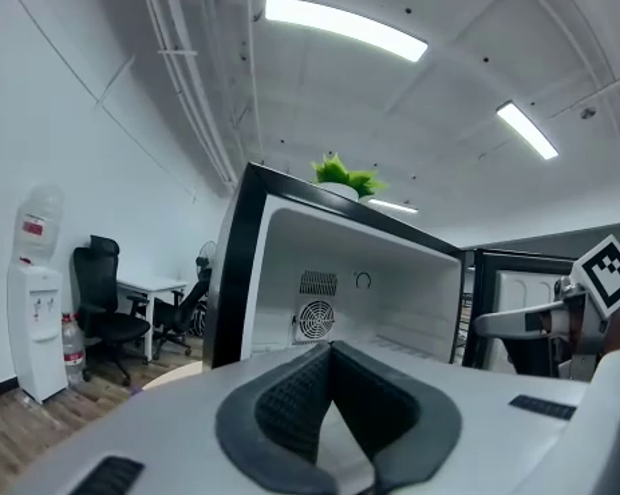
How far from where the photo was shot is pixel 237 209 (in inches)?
6.10

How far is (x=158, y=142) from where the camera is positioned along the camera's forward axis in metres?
2.08

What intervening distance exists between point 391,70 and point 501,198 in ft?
13.61

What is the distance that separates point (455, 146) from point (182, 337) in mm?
5362

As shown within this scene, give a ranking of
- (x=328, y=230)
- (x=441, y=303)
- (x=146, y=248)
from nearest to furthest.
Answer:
(x=328, y=230), (x=441, y=303), (x=146, y=248)

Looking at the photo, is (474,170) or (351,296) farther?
(474,170)

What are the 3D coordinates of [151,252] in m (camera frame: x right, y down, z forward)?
(-2.108, 0.065, 2.370)

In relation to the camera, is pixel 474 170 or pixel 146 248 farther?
pixel 474 170

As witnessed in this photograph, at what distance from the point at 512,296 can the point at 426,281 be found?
172mm

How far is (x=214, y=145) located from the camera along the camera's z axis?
278.7 cm

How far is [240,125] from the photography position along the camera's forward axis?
347.0 cm

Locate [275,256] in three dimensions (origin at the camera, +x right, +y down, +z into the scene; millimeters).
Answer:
(-65, 16, 379)

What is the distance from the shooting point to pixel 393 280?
0.47 m

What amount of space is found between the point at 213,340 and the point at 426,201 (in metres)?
6.59

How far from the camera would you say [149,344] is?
1.62 metres

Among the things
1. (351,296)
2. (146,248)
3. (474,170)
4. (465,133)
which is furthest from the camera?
(474,170)

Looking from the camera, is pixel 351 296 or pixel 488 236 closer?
pixel 351 296

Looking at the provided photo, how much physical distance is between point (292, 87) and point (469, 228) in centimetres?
498.0

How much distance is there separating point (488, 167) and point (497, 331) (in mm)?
4865

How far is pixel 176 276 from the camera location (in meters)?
3.04

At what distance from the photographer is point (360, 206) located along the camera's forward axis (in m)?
0.21

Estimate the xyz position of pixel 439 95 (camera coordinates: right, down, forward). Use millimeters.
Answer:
(1832, -2219, 2163)

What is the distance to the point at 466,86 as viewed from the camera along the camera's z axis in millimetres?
1817
